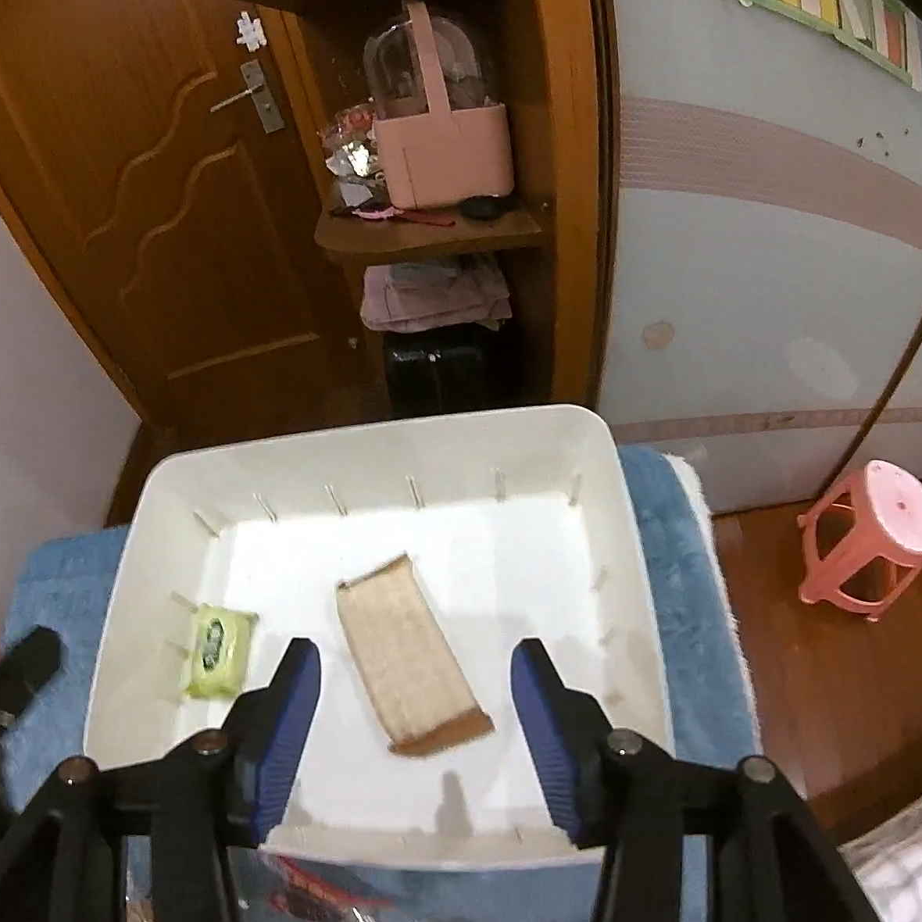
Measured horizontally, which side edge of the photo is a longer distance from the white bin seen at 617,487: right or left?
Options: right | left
left
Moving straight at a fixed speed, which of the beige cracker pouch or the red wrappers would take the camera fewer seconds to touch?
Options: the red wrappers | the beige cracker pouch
the red wrappers
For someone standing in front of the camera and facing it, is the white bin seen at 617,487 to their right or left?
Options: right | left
left
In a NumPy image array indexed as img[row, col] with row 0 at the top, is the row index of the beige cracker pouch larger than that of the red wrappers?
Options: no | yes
no
